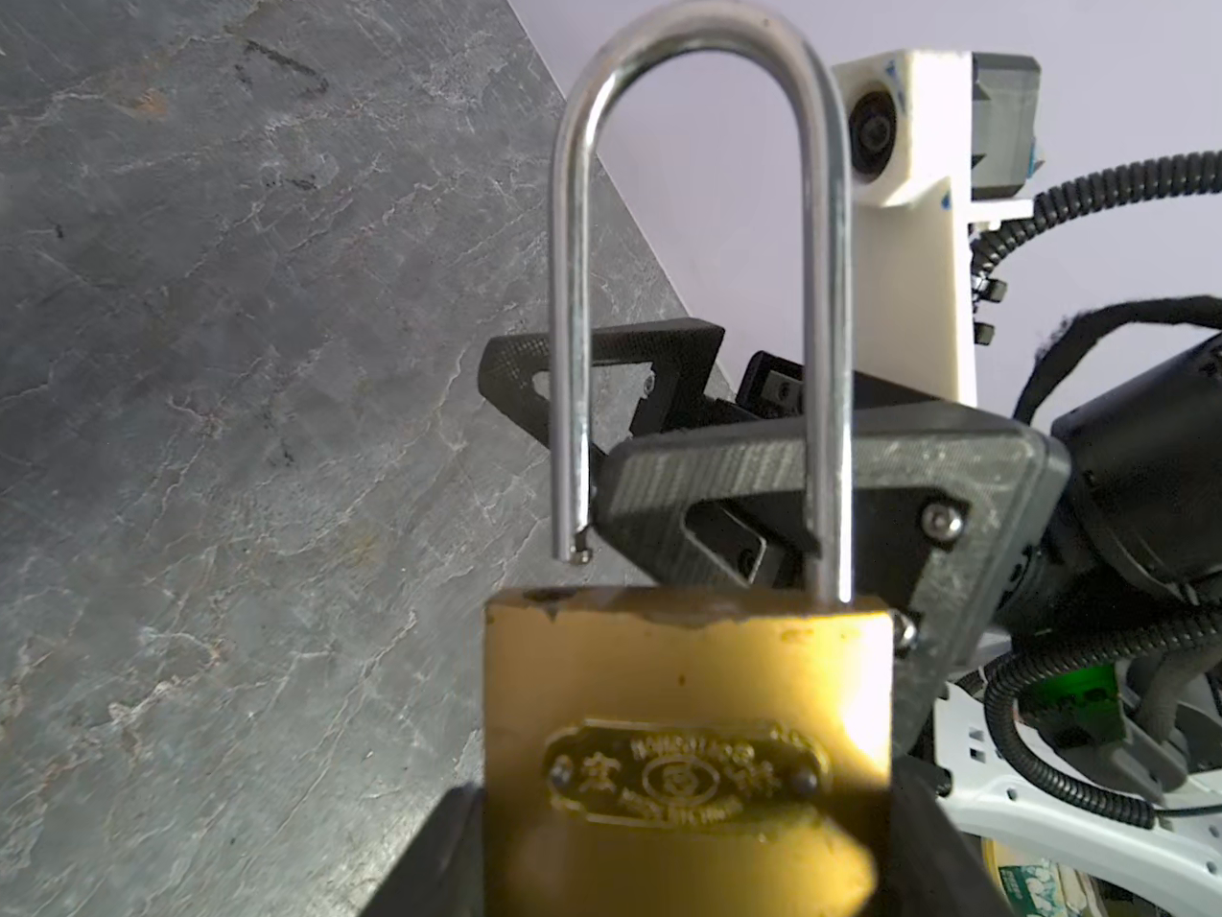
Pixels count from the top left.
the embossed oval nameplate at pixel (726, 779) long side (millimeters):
37
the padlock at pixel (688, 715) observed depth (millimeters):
83
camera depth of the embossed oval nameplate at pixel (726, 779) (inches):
3.2
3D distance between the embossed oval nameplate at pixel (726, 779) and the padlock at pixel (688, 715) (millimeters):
9
